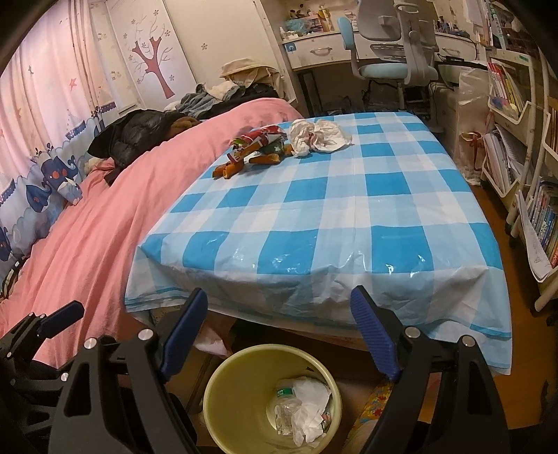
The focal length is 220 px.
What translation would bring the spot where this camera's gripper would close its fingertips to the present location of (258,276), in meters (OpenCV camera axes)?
(-0.021, 0.004, 0.078)

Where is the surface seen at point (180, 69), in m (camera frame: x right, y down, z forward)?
(-0.714, -1.199, 1.089)

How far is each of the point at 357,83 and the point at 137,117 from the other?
5.304ft

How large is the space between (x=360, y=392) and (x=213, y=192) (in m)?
0.528

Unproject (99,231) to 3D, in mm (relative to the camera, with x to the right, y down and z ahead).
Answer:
(-375, -6, 332)

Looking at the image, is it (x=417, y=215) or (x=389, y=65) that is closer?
(x=417, y=215)

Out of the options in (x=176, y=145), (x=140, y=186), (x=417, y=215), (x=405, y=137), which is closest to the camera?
(x=417, y=215)

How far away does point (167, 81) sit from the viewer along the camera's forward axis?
3.852 ft

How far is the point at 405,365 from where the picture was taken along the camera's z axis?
53 mm

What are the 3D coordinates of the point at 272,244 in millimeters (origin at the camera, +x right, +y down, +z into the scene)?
(-6, 10, 224)

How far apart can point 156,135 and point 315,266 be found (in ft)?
3.483

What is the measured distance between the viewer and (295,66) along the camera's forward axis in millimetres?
1011

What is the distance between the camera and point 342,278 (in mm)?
175

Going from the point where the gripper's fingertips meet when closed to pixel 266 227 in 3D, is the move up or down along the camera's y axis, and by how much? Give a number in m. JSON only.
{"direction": "up", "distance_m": 0.044}

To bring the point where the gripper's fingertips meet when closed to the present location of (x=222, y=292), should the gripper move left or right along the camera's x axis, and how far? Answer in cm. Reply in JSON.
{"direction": "left", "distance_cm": 7.1}

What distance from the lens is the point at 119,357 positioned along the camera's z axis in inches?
2.20

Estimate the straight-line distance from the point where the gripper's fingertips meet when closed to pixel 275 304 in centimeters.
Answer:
9.9

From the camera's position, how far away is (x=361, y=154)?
321 mm

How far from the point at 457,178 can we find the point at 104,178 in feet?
4.703

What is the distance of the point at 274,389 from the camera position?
0.426m

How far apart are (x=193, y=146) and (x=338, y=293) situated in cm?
54.3

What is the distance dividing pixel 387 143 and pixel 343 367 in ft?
1.586

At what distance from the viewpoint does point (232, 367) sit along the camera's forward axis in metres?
0.314

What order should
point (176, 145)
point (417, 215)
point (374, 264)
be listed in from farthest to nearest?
point (176, 145) > point (417, 215) > point (374, 264)

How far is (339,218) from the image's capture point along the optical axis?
0.734 feet

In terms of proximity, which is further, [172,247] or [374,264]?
[172,247]

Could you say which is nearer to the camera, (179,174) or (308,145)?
(308,145)
